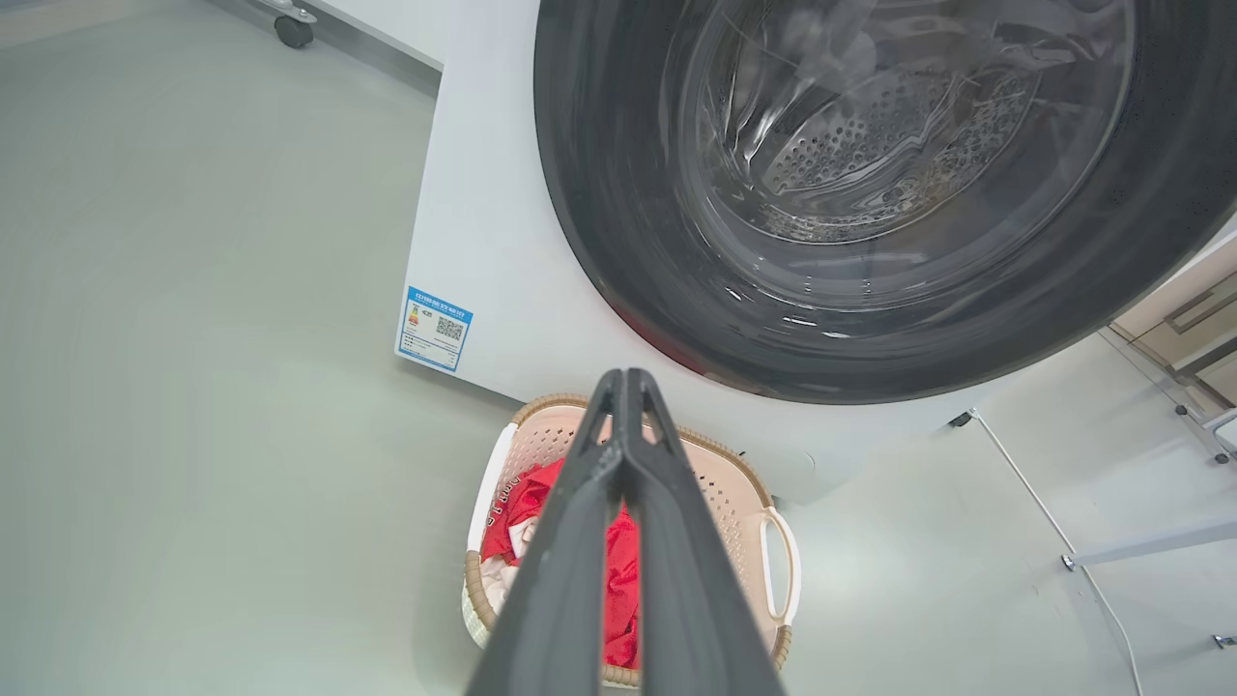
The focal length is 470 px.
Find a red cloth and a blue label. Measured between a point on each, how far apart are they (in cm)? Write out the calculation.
Red cloth: at (520, 502), depth ≈ 48.5 cm
Blue label: at (435, 328), depth ≈ 52.3 cm
Difference in the image plane ≈ 21.0 cm
Depth difference = 52.3 - 48.5 = 3.8 cm
Total distance = √(difference in the image plane² + depth difference²) = √(21.0² + 3.8²) = 21.3 cm
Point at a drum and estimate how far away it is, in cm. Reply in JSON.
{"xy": [870, 135], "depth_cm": 36.0}
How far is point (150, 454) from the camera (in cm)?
41.1
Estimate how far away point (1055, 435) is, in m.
1.456
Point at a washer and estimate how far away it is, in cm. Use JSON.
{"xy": [482, 222], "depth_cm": 42.1}
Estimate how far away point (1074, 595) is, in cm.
100.4
